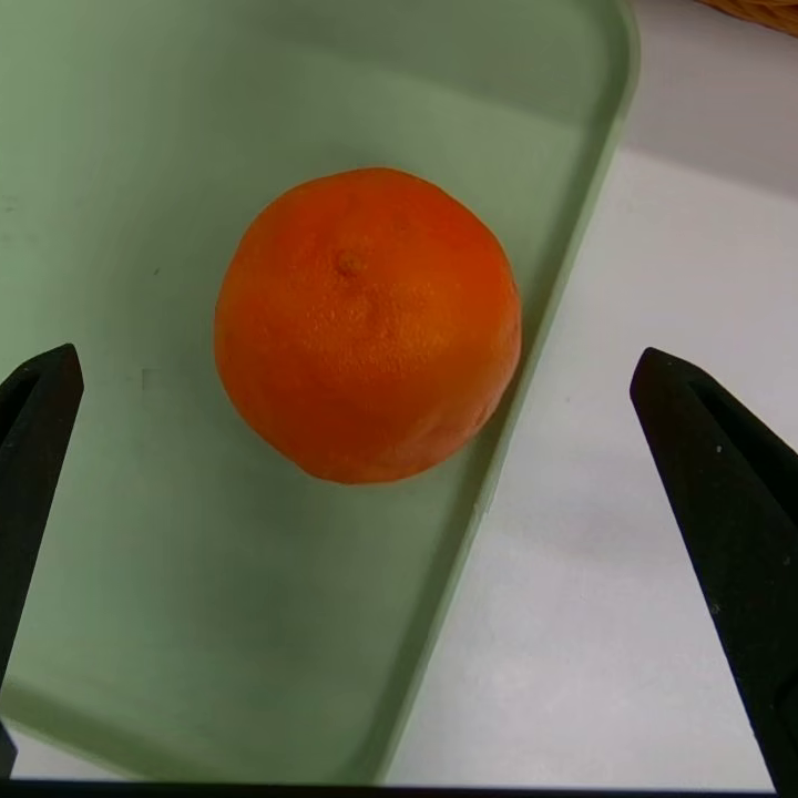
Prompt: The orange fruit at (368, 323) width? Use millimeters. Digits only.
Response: 71

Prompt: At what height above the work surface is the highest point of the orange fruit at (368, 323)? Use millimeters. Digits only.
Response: 77

